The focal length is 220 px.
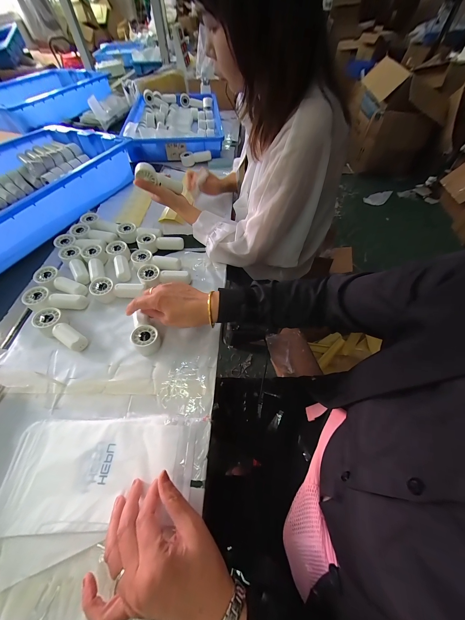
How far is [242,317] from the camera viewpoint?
0.369 meters

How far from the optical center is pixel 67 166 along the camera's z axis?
30.13 inches

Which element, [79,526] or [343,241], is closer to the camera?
[79,526]

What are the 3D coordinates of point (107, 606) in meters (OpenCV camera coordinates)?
(-0.125, 0.296, 0.221)

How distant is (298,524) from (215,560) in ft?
0.466

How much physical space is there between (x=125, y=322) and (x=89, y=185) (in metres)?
0.474

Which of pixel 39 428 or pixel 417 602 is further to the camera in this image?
pixel 39 428

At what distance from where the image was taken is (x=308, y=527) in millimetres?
297

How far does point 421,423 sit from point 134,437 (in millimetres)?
348

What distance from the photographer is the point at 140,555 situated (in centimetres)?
21.8

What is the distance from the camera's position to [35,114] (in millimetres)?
1006

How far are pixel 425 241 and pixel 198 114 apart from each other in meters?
1.695

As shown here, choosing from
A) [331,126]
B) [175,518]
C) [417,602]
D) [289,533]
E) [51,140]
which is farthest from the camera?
[51,140]

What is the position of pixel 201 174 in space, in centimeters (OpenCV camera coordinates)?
(-8.3, -36.1, 58.9)

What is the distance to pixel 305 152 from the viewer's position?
0.394 metres

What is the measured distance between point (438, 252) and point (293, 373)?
1527 mm

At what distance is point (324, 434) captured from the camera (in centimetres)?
33.8

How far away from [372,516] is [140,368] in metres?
0.355

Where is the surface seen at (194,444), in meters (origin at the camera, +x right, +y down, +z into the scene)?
(-0.055, 0.196, 0.324)

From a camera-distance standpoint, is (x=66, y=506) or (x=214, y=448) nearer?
(x=66, y=506)

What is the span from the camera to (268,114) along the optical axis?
563mm

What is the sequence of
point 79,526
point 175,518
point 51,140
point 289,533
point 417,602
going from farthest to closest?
point 51,140, point 289,533, point 79,526, point 175,518, point 417,602

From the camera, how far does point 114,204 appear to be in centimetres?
72.1
